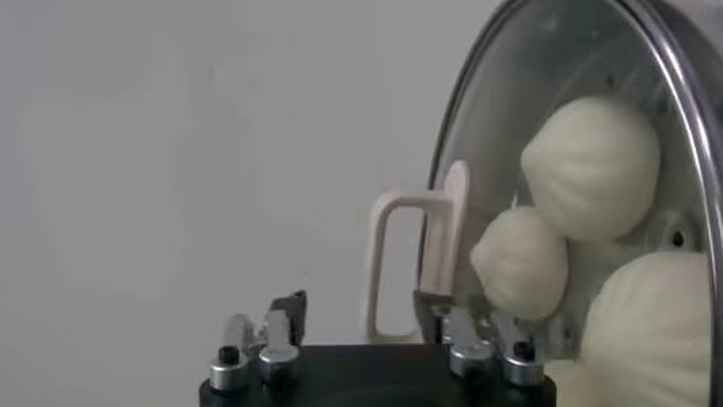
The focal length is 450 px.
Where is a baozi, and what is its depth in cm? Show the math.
Location: (593, 152)
Edge pixels: (548, 120), (643, 215)
Size in pixels = √((643 − 548)² + (215 − 120)²) = 134 px
Physical size ≈ 6.7 cm
Distance = focal length × physical size / size in pixels = 450 × 6.7 / 134 = 22.5 cm
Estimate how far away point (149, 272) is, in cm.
55.4
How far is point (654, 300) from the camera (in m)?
0.163
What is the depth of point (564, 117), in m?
0.234
